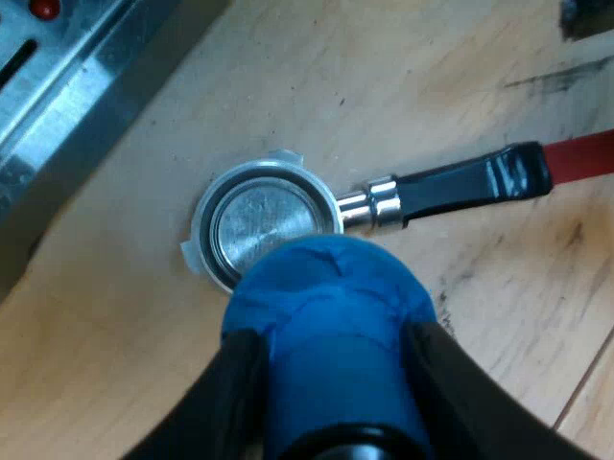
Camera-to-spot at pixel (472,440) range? 7.7 cm
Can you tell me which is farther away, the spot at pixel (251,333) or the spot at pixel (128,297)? the spot at pixel (128,297)
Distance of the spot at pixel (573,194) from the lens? 29.5 cm
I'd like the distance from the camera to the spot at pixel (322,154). 27.5 cm
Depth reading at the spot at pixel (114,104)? 22.2 cm
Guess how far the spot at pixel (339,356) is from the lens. 9.7 cm
